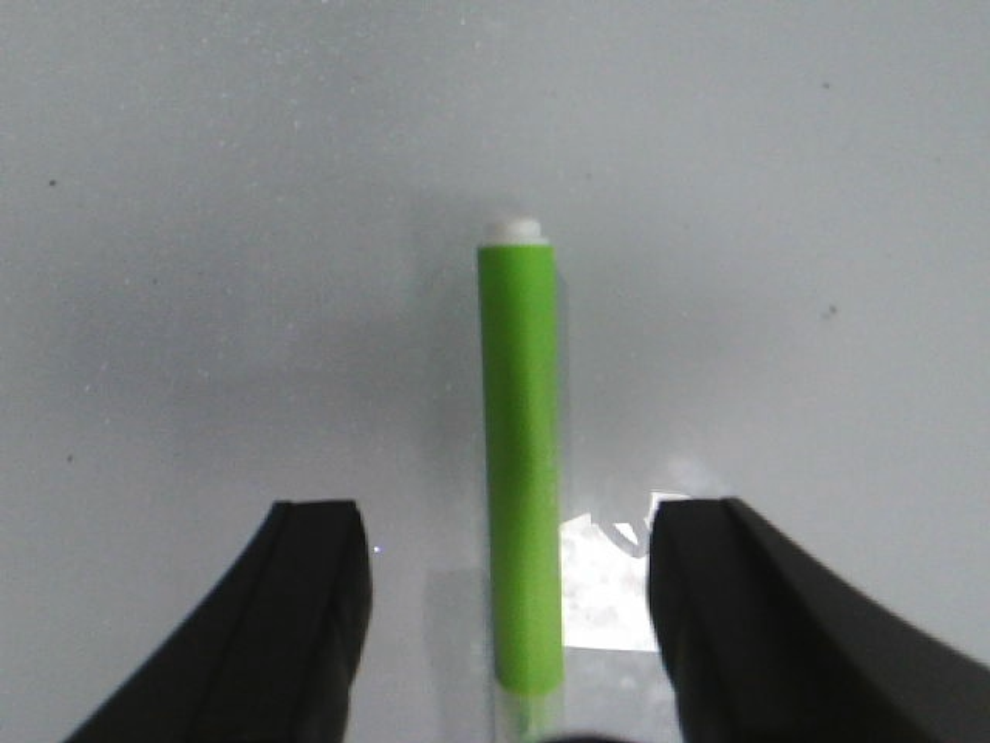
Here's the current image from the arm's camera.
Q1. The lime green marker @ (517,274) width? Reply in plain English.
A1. The lime green marker @ (517,274): about 1.5 centimeters.

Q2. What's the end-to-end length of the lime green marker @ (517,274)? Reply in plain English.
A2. 10.5 centimeters end to end.

